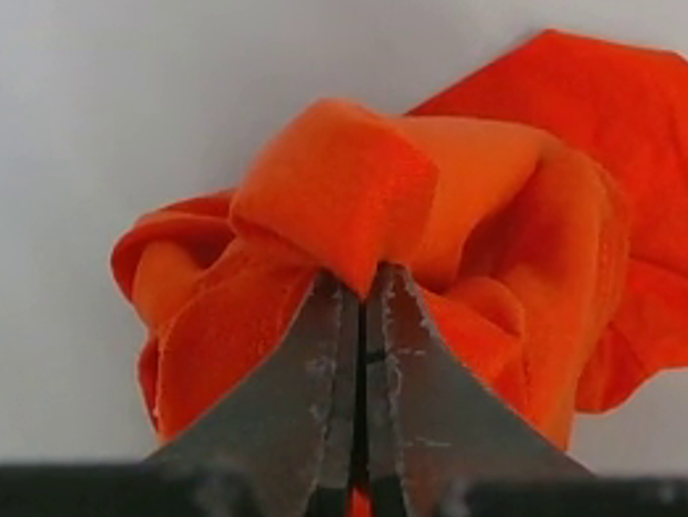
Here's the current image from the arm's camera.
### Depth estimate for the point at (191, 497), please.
about 3.6 cm

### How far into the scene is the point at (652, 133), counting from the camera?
about 40.9 cm

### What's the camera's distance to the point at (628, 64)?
about 40.9 cm

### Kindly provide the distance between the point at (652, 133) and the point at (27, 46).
about 27.7 cm

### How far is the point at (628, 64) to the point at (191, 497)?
about 40.1 cm

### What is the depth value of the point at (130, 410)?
about 46.1 cm

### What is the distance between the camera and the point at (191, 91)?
about 45.0 cm

